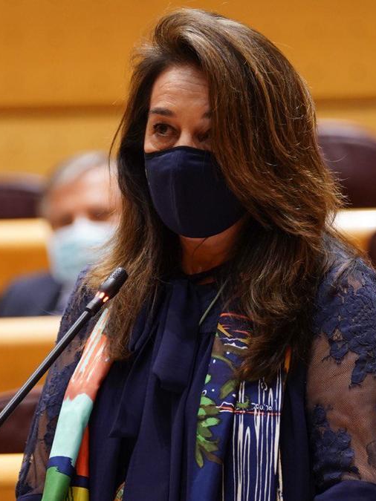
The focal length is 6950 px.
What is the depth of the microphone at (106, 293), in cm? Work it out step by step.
Edge pixels: (124, 268), (90, 311)
Physical span parallel to the image plane ≈ 6.7 cm
Span in the image = √((124 - 90)² + (311 - 268)²) = 55 px
Depth = focal length × physical span / span in the image = 6950 × 6.7 / 55 = 846.6 cm
